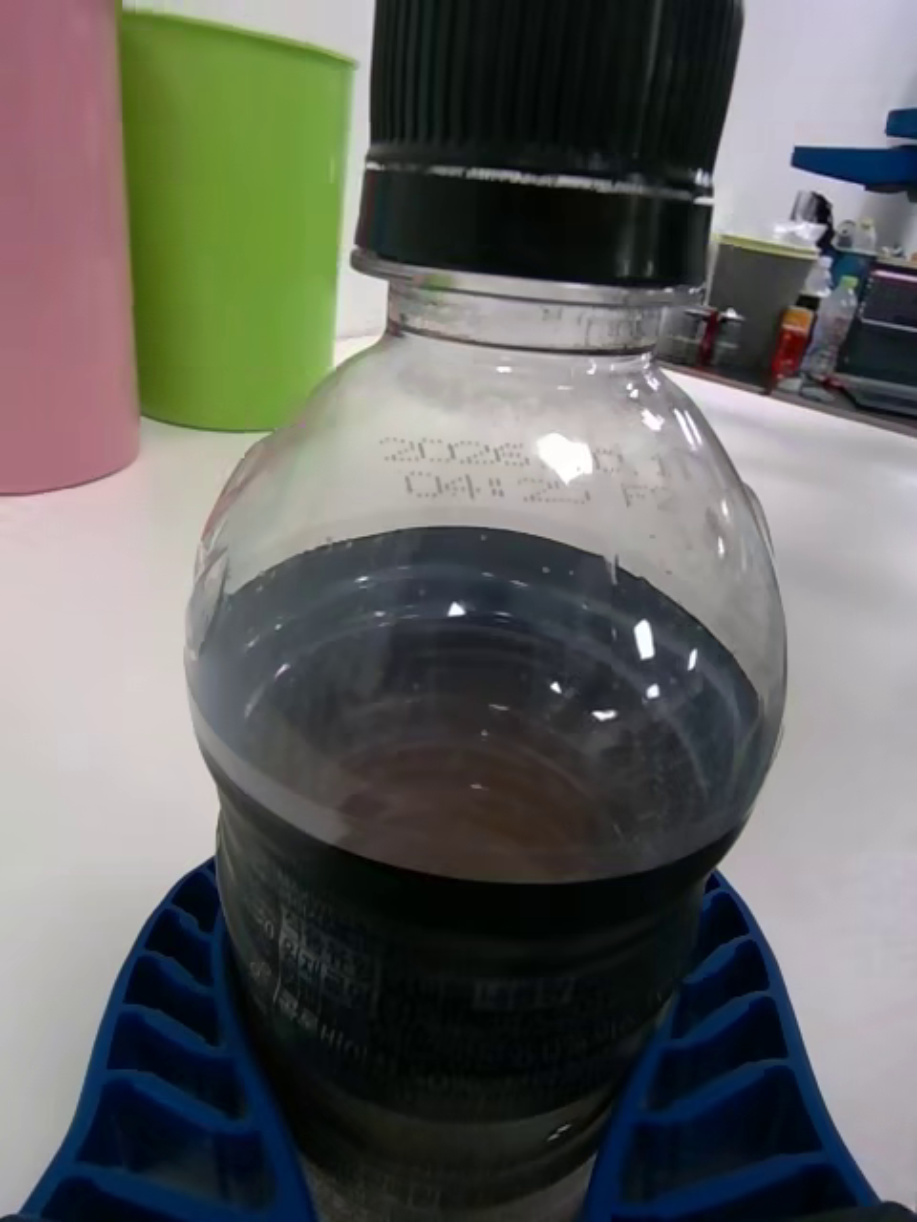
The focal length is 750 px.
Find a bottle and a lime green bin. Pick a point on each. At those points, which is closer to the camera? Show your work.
Bottle: pixel (831, 325), depth: about 155.5 cm
Lime green bin: pixel (237, 176), depth: about 42.4 cm
Comparison: 42.4 < 155.5
Answer: lime green bin
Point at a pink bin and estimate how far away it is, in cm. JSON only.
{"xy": [67, 384], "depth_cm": 37.5}
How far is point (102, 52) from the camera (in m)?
0.335
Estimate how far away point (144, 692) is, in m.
0.267
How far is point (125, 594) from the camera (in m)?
0.320
